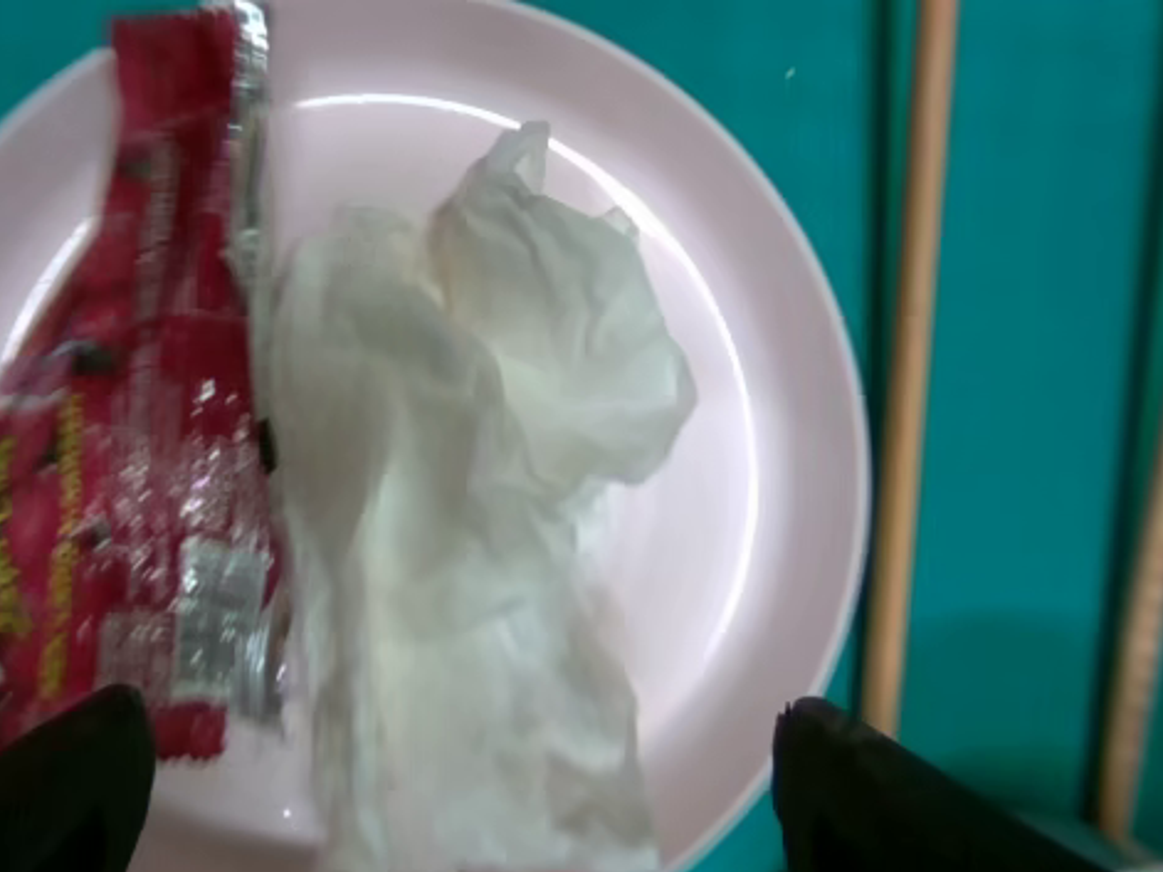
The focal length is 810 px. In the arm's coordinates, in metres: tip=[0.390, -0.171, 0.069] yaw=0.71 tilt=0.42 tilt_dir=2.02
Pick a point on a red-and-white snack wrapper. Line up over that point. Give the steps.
Red-and-white snack wrapper: pixel (70, 544)
Going straight down, the gripper lands at: (434, 626)
Offset right in the picture ≈ -0.065 m
Offset up in the picture ≈ 0.014 m
Picture right, in the arm's axes = (cos(yaw), sin(yaw)) = (cos(0.71), sin(0.71)) = (0.758, 0.652)
Picture up, in the arm's axes = (-sin(yaw), cos(yaw)) = (-0.652, 0.758)
Move = offset right * picture right + offset up * picture up = -0.065 * (0.758, 0.652) + 0.014 * (-0.652, 0.758) = (-0.058, -0.032) m
New position = tip + move = (0.390, -0.171) + (-0.058, -0.032) = (0.332, -0.203) m
Distance to move = sqrt((-0.058)^2 + (-0.032)^2) = 0.066 m
Lined up before moving (within 0.02 m)? 0.066 >= 0.02, so no
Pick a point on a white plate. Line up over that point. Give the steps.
White plate: pixel (761, 470)
Going straight down, the gripper lands at: (434, 626)
Offset right in the picture ≈ 0.069 m
Offset up in the picture ≈ 0.025 m
Picture right, in the arm's axes = (cos(yaw), sin(yaw)) = (cos(0.71), sin(0.71)) = (0.758, 0.652)
Picture up, in the arm's axes = (-sin(yaw), cos(yaw)) = (-0.652, 0.758)
Move = offset right * picture right + offset up * picture up = 0.069 * (0.758, 0.652) + 0.025 * (-0.652, 0.758) = (0.036, 0.064) m
New position = tip + move = (0.390, -0.171) + (0.036, 0.064) = (0.426, -0.107) m
Distance to move = sqrt(0.036^2 + 0.064^2) = 0.073 m
Lined up before moving (within 0.02 m)? 0.073 >= 0.02, so no
